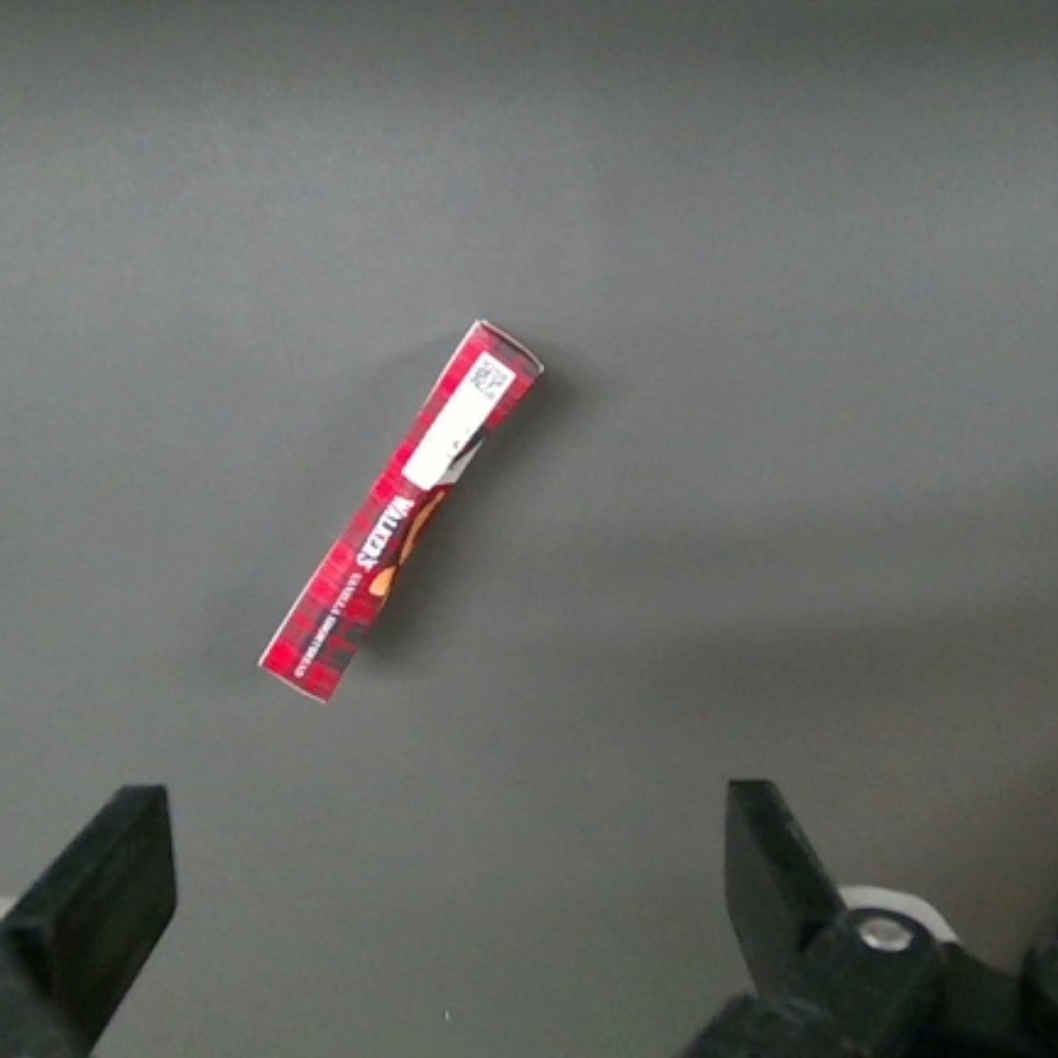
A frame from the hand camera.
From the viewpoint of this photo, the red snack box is 19 inches away.
